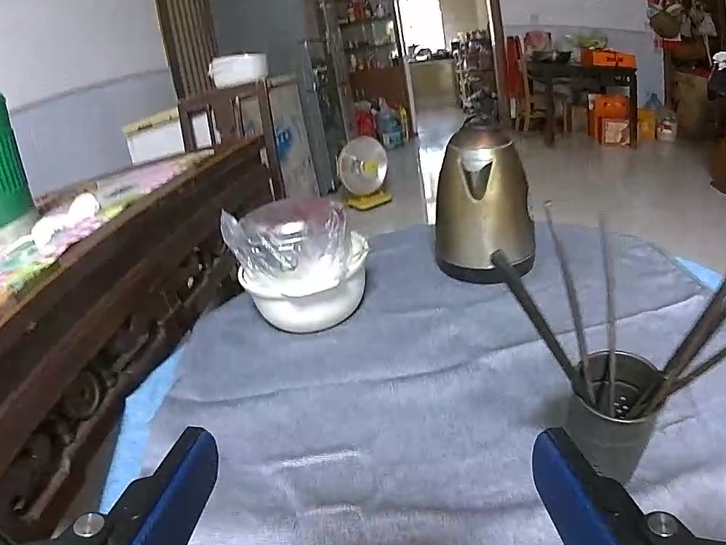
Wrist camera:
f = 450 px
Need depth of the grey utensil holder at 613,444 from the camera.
0.289 metres
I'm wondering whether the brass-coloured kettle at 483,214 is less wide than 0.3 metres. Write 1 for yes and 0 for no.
1
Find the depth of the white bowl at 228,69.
2.040 metres
